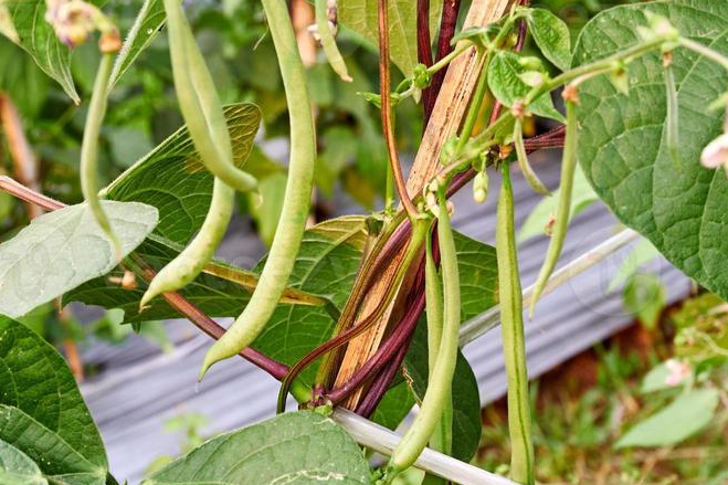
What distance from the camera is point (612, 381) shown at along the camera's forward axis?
2.37 meters

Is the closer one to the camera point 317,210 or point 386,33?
point 386,33

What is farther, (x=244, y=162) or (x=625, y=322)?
(x=625, y=322)

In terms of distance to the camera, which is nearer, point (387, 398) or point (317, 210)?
point (387, 398)

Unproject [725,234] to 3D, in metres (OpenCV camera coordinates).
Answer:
(0.11, 0.00, 0.37)

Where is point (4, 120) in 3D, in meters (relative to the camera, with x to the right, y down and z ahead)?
(-0.54, -0.18, 1.89)

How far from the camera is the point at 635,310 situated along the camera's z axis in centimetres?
135

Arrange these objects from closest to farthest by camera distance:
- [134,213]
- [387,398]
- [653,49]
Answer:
1. [653,49]
2. [134,213]
3. [387,398]

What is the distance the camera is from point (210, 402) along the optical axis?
209 cm

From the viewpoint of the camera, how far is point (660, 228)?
14.2 inches

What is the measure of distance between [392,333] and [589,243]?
6.56ft

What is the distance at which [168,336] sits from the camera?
2.21 m

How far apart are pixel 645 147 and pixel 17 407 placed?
0.67ft

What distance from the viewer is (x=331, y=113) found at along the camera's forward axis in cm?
223

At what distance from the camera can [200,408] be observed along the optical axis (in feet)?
6.86

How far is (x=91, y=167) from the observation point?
298 millimetres

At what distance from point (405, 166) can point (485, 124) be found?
5.66ft

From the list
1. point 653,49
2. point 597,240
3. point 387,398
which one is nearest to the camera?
point 653,49

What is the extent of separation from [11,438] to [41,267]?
54 mm

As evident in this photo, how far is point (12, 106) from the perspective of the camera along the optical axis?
73.3 inches

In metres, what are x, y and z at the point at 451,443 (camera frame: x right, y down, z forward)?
(0.03, 0.07, 0.42)

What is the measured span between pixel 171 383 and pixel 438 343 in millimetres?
1852

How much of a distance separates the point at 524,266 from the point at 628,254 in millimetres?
1173
